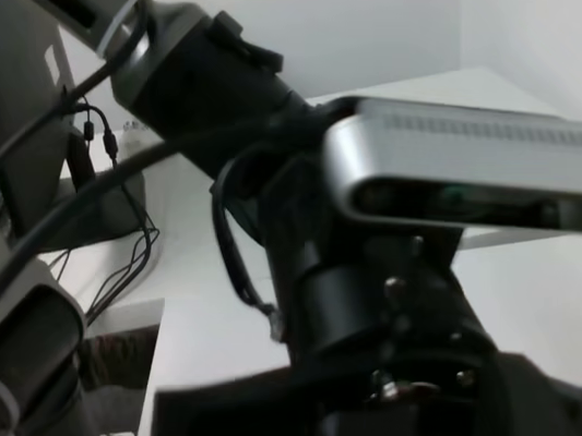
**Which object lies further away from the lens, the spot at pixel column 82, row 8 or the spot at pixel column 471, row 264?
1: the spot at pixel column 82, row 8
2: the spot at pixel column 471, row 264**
2

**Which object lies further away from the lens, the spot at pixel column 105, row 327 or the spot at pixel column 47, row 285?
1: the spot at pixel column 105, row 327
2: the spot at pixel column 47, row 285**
1

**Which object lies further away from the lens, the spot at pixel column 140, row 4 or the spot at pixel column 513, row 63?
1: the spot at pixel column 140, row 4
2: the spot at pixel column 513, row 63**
2

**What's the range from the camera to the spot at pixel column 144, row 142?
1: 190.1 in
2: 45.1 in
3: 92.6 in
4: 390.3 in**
2

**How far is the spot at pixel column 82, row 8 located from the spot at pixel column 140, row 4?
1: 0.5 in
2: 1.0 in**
2

